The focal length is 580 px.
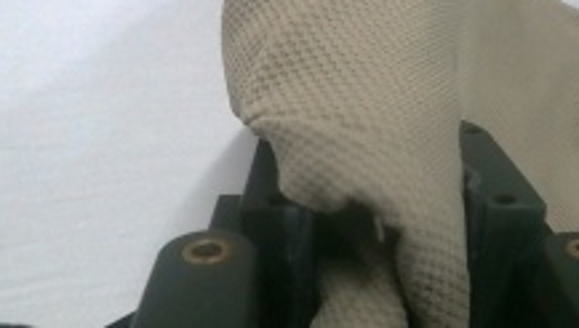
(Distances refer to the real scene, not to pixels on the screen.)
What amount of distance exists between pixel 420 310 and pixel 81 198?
9.2 cm

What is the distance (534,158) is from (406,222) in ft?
0.331

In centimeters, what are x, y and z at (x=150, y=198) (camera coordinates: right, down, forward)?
(-3.3, 0.9, 14.2)

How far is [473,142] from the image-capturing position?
101 mm

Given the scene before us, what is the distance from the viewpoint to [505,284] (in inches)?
3.15

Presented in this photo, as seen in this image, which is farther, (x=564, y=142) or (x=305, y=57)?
(x=564, y=142)

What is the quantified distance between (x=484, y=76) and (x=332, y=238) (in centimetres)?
10.3

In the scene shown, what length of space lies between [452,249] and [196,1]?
0.125 m

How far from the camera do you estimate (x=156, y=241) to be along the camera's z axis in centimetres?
13.7

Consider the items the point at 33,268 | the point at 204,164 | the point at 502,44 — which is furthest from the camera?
the point at 502,44

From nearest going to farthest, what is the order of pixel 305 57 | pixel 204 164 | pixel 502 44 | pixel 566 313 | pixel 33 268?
pixel 566 313 < pixel 305 57 < pixel 33 268 < pixel 204 164 < pixel 502 44

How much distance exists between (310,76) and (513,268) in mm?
39

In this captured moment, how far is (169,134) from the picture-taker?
0.152 meters

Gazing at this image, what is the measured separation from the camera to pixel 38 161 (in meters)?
0.141

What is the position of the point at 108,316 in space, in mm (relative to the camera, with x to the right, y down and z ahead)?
(-39, 33, 127)

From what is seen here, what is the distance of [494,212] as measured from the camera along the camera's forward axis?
0.253 ft

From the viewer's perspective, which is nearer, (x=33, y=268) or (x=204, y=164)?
(x=33, y=268)

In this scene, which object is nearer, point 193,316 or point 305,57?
point 193,316

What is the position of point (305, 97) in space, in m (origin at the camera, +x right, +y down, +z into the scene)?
(0.002, -0.009, 0.081)

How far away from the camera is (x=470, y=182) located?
3.34 inches

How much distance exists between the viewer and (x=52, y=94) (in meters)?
0.150

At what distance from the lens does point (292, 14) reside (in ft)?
0.294

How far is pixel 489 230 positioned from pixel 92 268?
9.0cm
